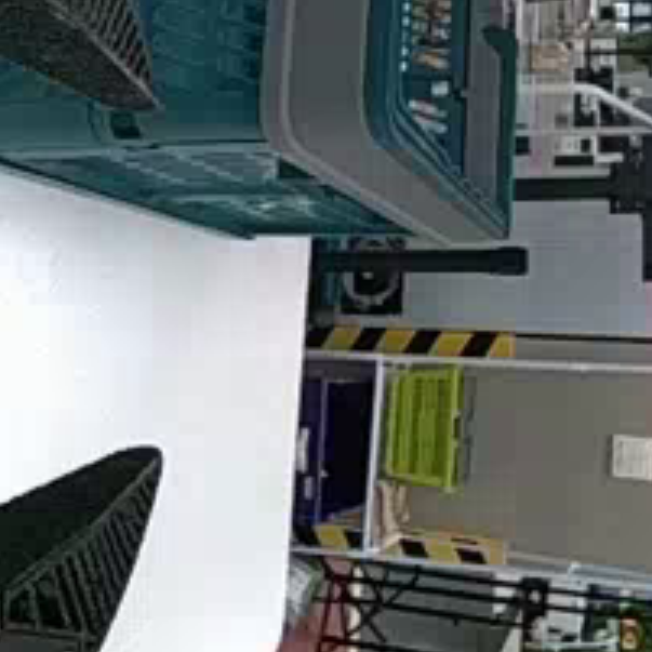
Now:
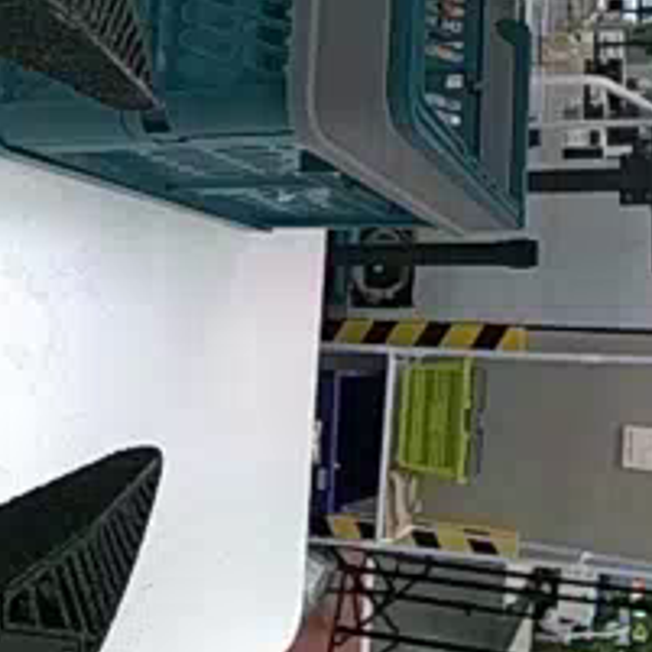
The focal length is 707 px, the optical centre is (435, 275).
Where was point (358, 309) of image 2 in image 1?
[347, 316]
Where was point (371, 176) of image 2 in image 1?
[349, 185]
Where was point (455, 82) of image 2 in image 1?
[442, 89]
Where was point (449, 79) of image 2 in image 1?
[435, 86]
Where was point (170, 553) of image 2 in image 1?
[145, 569]
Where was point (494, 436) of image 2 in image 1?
[482, 444]
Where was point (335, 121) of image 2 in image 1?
[311, 129]
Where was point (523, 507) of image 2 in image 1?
[512, 516]
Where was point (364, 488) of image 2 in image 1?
[352, 497]
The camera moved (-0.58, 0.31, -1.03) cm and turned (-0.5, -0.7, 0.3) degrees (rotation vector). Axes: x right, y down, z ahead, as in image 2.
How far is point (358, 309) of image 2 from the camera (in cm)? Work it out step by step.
Same point in image 1: (347, 316)
Lens distortion: small
Corrected for the turn = (347, 316) rotated by (0.5, 0.7, -0.3) degrees = (356, 310)
Disparity in x = 356 - 358 = -2 px, too small to triangulate
Depth ≈ 247.6 cm
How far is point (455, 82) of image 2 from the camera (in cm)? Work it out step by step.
Same point in image 1: (442, 89)
Lens distortion: small
Corrected for the turn = (442, 89) rotated by (0.5, 0.7, -0.3) degrees = (450, 82)
Disparity in x = 450 - 455 = -5 px, too small to triangulate
Depth ≈ 61.9 cm
